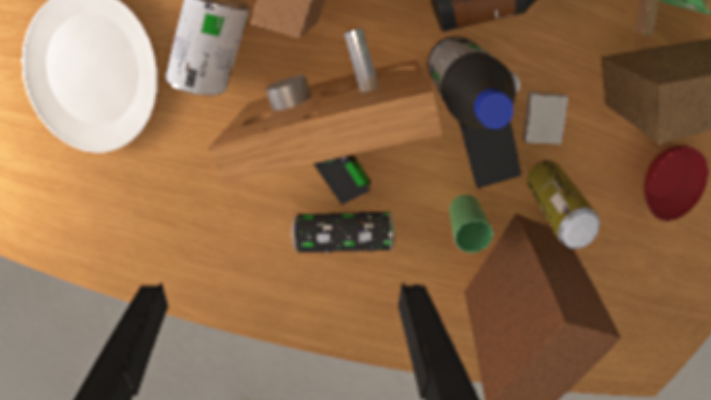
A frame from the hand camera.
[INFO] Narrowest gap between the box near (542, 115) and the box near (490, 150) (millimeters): 15 millimeters
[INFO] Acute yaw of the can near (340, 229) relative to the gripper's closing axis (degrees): 7 deg
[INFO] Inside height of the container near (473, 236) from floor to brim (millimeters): 63 millimeters
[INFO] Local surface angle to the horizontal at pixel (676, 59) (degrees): 90 deg
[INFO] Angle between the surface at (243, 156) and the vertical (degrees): 90 deg
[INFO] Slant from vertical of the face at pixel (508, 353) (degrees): 0 deg
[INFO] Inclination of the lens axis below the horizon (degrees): 61 deg
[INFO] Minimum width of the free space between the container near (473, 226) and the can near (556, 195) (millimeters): 68 millimeters
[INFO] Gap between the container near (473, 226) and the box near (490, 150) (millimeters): 20 millimeters
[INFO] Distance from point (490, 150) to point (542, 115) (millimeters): 80 millimeters
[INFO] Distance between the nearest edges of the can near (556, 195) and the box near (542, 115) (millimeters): 28 millimeters
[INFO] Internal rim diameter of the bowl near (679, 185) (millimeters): 114 millimeters
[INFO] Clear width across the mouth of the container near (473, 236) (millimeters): 47 millimeters
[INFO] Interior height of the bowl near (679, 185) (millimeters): 37 millimeters
